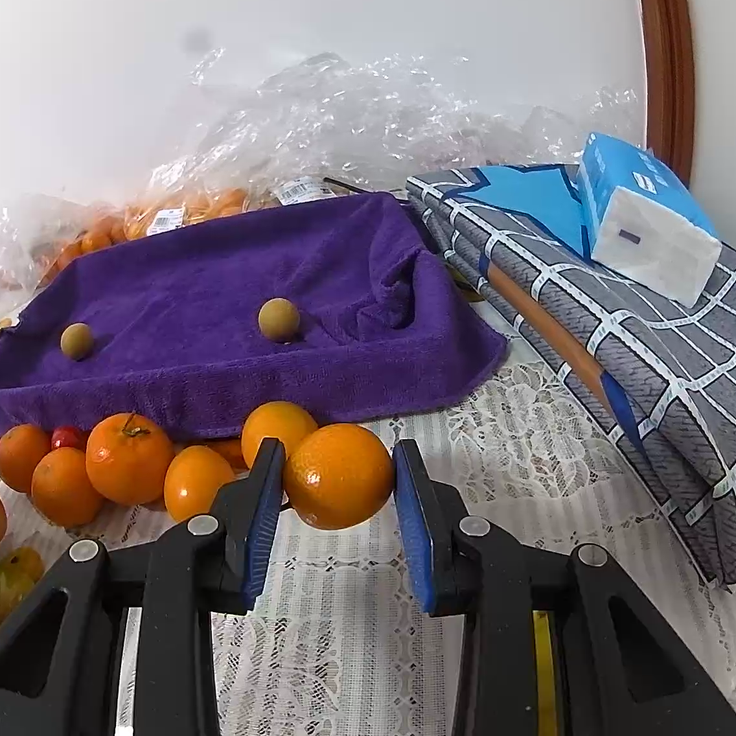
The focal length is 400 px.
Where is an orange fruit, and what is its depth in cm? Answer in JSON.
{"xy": [339, 476], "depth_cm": 10.4}
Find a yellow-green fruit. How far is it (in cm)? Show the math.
Location: (278, 315)
Endpoints: (278, 298), (278, 342)
Apparent span = 342 - 298 = 44 px
True span ~ 2.5 cm
Depth = focal length * true span / apparent span = 400 * 2.5 / 44 = 22.7 cm
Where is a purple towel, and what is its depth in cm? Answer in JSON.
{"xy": [372, 251], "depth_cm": 27.9}
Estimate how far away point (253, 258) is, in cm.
32.9
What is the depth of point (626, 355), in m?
0.13
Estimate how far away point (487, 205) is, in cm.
24.5
